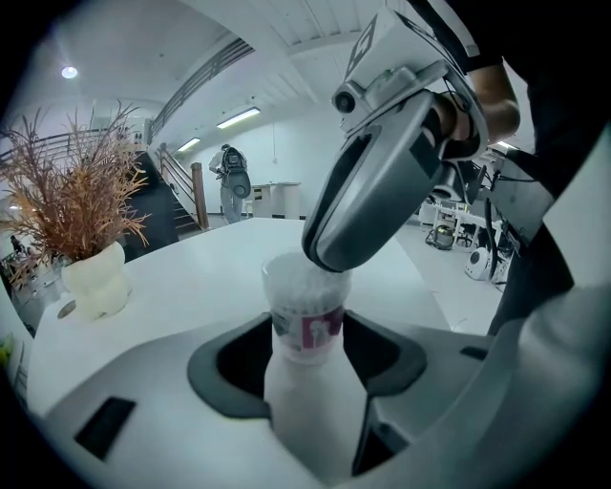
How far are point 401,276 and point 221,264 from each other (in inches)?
13.05

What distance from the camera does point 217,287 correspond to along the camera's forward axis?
18.9 cm

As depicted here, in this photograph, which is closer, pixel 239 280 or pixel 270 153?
pixel 239 280

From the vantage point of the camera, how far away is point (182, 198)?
3097 millimetres

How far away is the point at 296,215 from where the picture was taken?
8.810 feet

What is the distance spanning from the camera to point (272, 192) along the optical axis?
2989mm

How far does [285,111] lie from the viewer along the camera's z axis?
2.337 metres

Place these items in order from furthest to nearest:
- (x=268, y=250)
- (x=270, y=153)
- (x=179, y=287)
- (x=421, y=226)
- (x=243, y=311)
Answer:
(x=421, y=226) > (x=270, y=153) > (x=268, y=250) > (x=179, y=287) > (x=243, y=311)

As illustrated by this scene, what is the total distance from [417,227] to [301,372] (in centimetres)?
483.9

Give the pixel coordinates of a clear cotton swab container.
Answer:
(305,320)

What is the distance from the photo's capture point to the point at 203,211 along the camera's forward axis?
95.11 inches

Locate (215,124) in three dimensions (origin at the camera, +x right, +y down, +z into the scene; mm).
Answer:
(-2303, -3023, 2673)

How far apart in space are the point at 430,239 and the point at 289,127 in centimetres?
372.3

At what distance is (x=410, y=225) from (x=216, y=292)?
4.877 m

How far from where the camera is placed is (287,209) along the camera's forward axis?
2.636 metres

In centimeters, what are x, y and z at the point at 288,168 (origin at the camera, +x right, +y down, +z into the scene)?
(-35.8, -155.3, 277.5)

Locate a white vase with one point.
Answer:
[94, 278]

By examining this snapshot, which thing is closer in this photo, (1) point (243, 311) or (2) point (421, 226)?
(1) point (243, 311)

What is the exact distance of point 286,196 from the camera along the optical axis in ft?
8.359
